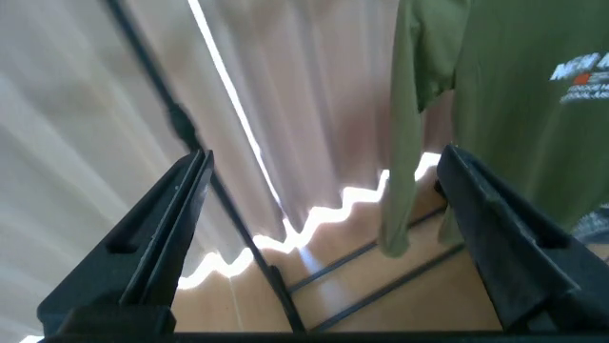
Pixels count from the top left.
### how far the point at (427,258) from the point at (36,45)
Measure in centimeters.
~109.3 cm.

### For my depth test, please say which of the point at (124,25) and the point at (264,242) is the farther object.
The point at (264,242).

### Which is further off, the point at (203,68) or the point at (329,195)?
The point at (329,195).

